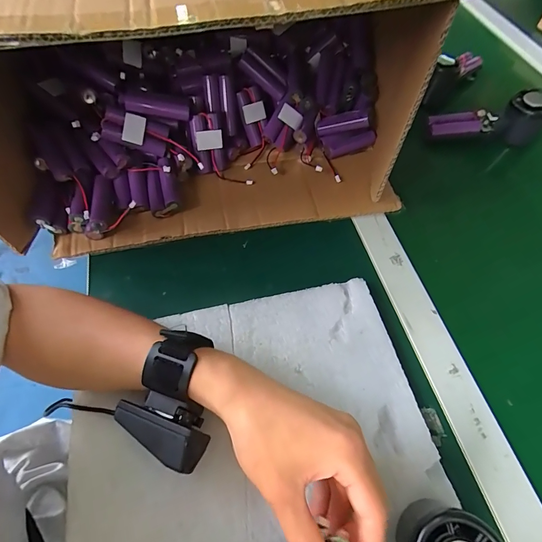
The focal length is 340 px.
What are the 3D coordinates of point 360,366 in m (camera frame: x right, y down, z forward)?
(0.080, 0.085, 0.302)

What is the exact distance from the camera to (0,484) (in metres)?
0.259

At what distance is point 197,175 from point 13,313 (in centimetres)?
23.5

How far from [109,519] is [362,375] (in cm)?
22.0

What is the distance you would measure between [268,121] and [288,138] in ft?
0.106

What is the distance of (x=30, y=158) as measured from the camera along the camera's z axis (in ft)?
1.184

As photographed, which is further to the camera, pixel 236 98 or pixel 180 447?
pixel 236 98

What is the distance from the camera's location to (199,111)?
39.0cm

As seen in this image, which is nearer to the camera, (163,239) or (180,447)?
(180,447)

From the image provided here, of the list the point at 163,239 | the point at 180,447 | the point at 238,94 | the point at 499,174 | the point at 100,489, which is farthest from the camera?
the point at 499,174

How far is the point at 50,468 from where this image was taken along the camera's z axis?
0.367 metres

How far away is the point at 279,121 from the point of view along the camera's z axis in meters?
0.430

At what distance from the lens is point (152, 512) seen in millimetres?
245

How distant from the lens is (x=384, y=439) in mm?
274

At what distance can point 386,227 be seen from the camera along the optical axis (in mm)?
396

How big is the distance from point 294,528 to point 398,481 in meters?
0.105

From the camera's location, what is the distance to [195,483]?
0.254 metres

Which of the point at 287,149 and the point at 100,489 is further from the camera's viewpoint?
the point at 287,149

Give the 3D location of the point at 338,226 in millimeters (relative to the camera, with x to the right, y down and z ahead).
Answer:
(78, -52, 395)

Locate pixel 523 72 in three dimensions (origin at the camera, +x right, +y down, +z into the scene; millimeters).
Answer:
(536, -422, 720)

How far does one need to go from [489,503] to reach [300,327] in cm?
19.7

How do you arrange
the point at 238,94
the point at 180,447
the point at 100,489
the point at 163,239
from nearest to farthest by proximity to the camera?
the point at 180,447 < the point at 100,489 < the point at 163,239 < the point at 238,94

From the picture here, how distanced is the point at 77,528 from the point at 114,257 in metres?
0.236
